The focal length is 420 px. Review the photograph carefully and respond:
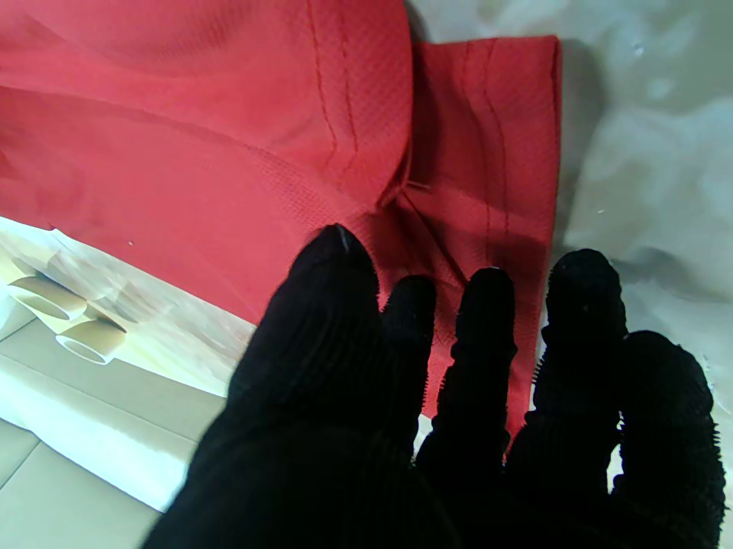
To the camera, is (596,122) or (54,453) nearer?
(596,122)

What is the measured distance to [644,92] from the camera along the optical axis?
7.9cm

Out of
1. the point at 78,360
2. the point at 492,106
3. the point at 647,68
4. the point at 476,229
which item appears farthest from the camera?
the point at 78,360

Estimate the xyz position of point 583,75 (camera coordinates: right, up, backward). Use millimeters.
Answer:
(46, 43, -84)

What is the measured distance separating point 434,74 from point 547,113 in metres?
0.030

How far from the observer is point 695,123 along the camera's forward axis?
77 millimetres

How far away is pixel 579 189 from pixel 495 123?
0.027 metres

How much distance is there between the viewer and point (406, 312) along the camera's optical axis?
5.41 inches

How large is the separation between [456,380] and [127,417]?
637 mm

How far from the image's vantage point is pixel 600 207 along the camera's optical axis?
101 mm

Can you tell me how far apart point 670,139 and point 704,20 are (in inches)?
0.89

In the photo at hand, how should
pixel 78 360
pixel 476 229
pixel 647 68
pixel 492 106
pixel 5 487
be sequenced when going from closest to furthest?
pixel 647 68, pixel 492 106, pixel 476 229, pixel 5 487, pixel 78 360

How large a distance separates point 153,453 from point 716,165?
65.7cm

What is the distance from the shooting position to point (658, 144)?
84mm

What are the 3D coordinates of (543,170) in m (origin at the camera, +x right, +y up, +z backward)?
(0.045, 0.026, -0.100)

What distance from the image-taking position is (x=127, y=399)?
650mm

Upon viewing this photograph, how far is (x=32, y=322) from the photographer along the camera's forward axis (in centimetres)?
80.2

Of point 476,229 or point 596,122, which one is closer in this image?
point 596,122

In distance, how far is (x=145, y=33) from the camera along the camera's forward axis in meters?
0.142

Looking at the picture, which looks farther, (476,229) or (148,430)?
(148,430)

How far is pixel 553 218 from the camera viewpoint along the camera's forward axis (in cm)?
10.9

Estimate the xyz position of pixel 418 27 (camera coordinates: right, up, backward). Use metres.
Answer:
(0.013, 0.059, -0.099)

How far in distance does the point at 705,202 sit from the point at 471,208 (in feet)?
0.192
